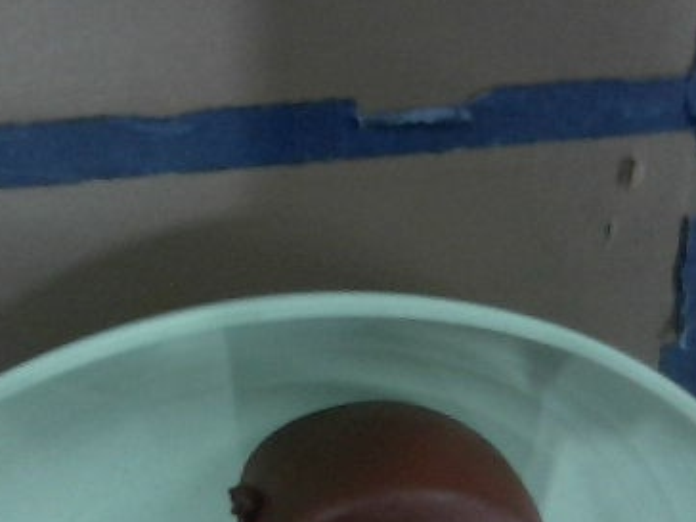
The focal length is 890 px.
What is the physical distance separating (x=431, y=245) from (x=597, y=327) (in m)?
0.04

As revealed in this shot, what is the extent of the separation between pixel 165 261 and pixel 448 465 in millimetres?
56

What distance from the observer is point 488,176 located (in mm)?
149

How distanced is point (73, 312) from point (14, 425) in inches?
0.81

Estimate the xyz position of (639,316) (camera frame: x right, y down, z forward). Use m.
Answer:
(0.054, 0.010, 0.165)

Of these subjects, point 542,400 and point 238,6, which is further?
point 542,400

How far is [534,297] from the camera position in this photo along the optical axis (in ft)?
0.52

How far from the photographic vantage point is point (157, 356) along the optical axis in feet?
0.43

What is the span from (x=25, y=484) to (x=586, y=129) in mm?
111

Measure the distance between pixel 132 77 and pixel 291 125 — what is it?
0.082ft

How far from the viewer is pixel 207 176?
0.460ft

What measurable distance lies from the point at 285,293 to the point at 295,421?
0.076ft

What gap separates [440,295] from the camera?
15.6cm

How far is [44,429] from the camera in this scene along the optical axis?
13.9 cm

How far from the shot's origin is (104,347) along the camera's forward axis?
0.397 feet

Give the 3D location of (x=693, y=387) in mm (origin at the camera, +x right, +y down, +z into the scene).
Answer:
(67, 25, 174)

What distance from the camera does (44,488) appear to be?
0.491 ft

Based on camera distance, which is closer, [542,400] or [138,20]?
[138,20]

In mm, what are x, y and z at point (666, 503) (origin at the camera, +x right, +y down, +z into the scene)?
(59, 45, 164)

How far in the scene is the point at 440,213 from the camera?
0.491ft
